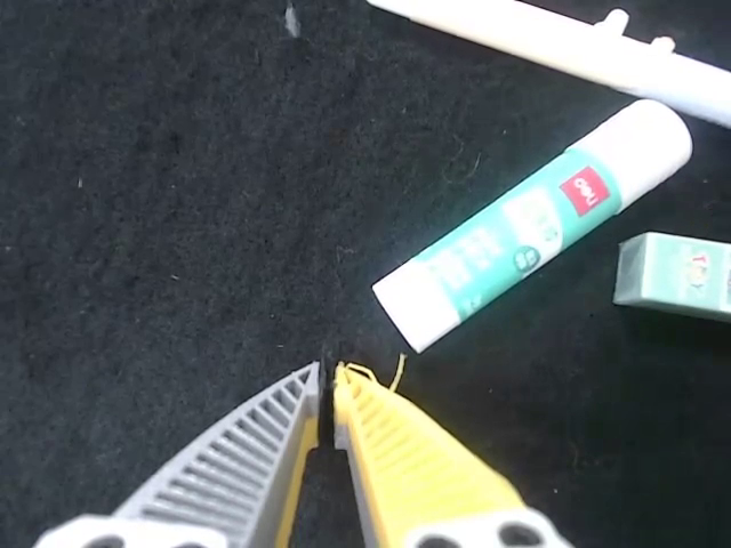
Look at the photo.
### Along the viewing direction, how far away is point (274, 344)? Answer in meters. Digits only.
0.139

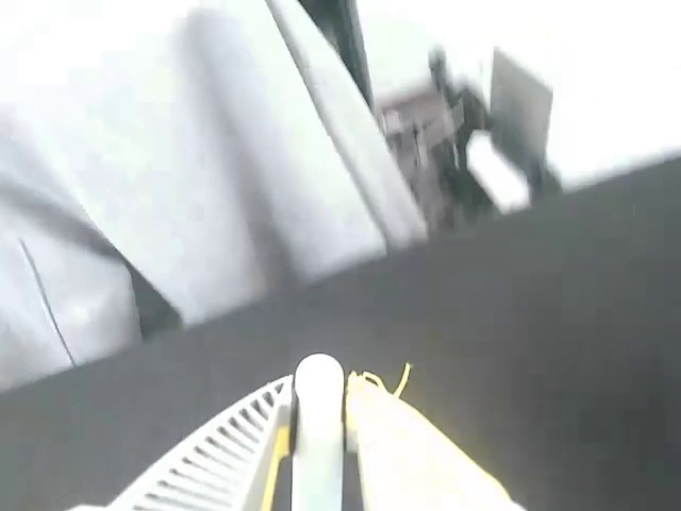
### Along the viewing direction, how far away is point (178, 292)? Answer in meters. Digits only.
0.476

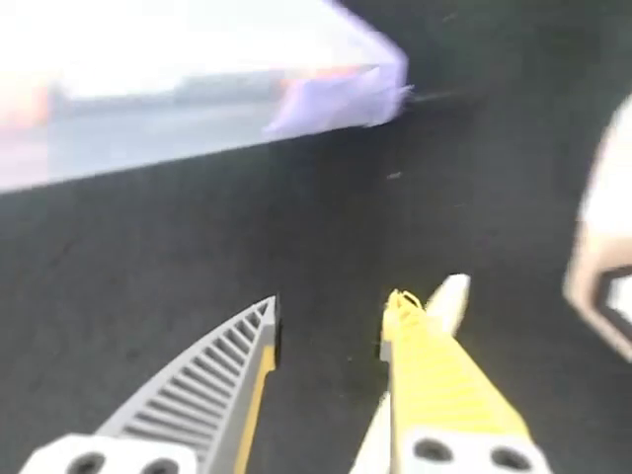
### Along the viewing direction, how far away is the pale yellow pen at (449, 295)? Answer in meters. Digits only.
0.169

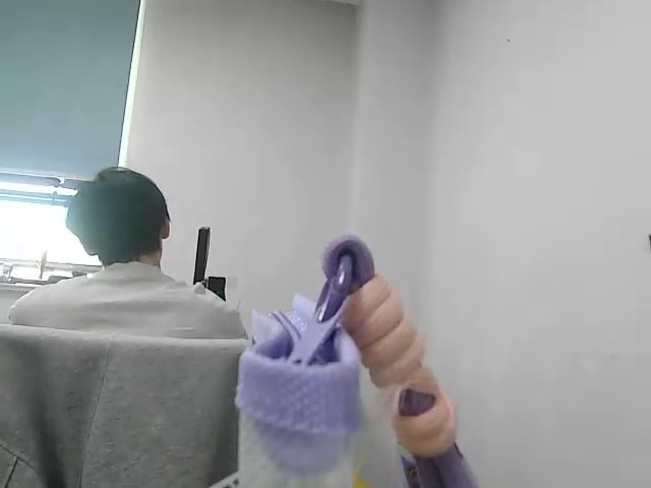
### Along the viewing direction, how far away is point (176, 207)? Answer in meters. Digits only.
2.158

